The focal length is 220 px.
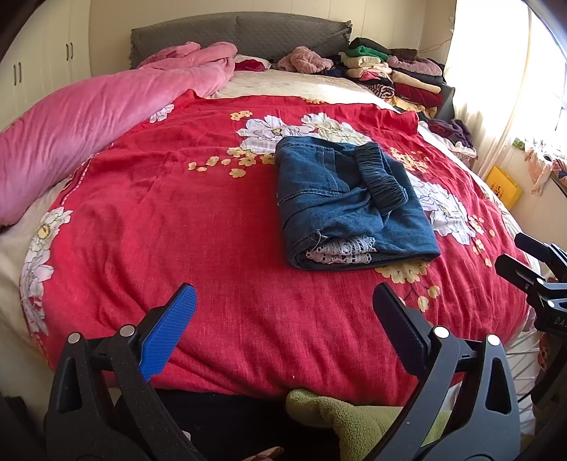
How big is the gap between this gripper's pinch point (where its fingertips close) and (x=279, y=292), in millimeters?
55

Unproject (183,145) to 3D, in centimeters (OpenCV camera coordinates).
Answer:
(-17.2, -13.9, 33.0)

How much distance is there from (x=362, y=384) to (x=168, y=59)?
1431 mm

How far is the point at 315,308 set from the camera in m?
0.18

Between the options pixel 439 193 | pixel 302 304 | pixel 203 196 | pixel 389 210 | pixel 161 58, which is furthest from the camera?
pixel 161 58

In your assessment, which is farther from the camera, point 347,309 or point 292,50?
point 292,50

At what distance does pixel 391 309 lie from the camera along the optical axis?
0.09 metres

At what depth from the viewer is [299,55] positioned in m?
1.32

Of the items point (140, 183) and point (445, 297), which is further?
point (140, 183)

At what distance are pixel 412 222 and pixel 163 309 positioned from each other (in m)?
0.26

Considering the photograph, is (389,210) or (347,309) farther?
(389,210)

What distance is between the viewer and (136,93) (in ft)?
1.26

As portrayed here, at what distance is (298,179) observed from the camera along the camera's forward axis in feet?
0.72

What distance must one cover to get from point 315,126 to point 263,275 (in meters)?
0.37

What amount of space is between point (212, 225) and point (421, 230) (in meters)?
0.24

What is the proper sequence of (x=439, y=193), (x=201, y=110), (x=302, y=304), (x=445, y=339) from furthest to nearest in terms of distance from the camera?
(x=201, y=110)
(x=439, y=193)
(x=302, y=304)
(x=445, y=339)

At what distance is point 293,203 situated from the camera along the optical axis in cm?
19.7

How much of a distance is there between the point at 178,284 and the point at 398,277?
0.707 ft

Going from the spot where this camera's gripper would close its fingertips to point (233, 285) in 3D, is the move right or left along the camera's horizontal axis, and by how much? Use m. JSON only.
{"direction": "left", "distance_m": 0.043}

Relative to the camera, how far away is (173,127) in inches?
13.52

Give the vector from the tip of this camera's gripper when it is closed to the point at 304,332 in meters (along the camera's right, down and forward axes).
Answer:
(0.017, 0.051, 0.030)

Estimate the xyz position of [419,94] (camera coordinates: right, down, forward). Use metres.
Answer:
(1.141, -1.099, 1.314)

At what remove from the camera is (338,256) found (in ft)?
0.64

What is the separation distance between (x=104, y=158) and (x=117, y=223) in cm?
18.6

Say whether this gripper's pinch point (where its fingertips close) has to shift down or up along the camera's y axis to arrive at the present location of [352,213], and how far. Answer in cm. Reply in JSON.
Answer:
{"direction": "up", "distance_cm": 4.6}

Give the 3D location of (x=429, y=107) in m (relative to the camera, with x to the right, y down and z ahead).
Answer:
(1.259, -1.018, 1.360)

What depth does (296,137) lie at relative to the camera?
28.8cm
